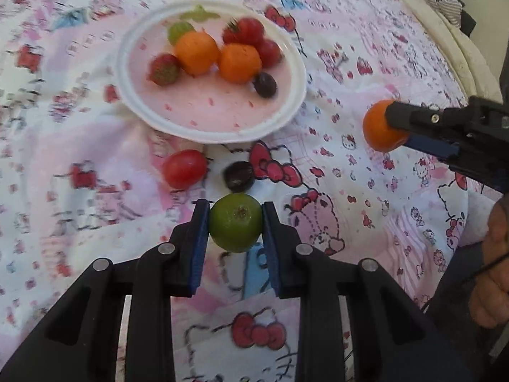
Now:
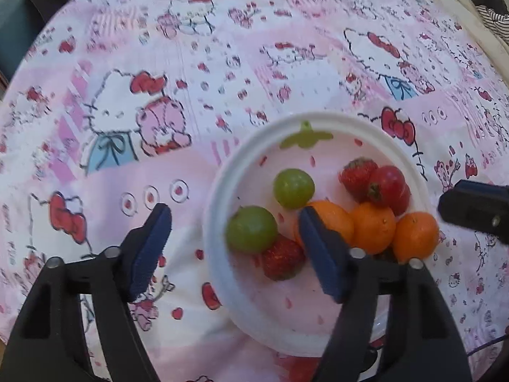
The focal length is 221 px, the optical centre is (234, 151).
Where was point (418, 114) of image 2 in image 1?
[305, 19]
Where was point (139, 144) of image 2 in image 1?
[89, 14]
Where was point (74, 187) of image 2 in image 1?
[39, 42]
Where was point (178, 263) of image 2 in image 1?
[94, 76]
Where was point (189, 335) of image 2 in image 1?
[87, 122]
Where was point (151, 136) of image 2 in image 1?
[97, 9]
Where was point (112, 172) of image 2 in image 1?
[67, 30]
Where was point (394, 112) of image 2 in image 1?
[276, 9]
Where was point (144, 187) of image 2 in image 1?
[85, 35]
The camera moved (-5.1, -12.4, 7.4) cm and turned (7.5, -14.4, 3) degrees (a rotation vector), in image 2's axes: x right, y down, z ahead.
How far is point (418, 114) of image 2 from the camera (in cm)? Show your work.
Same point in image 1: (305, 19)
Lens distortion: too large to triangulate
Depth ≈ 18.6 cm
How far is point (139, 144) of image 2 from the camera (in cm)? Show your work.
Same point in image 1: (89, 14)
Lens distortion: too large to triangulate
Depth ≈ 16.9 cm
